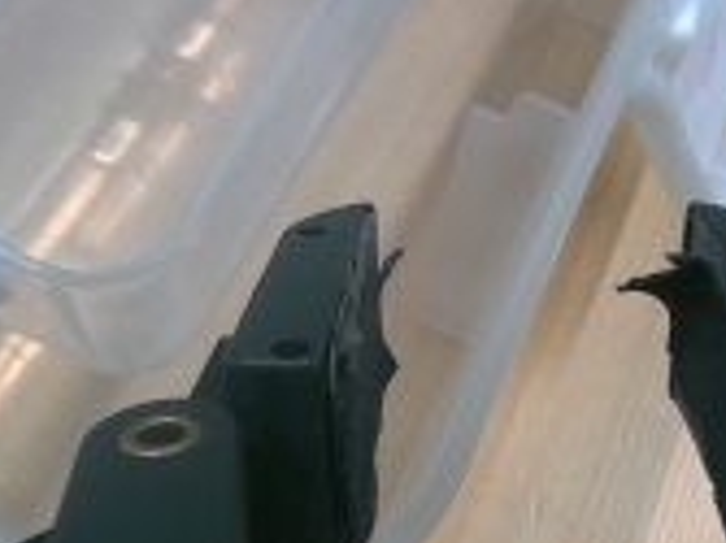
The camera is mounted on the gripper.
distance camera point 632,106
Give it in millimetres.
Its depth is about 178 millimetres.
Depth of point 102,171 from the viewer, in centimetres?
26.0 centimetres or so.
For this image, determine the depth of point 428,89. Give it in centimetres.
It's about 27.9 centimetres away.
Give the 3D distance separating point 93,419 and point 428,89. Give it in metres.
I'd say 0.131 metres.
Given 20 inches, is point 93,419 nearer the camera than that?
yes
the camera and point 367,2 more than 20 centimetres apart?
yes
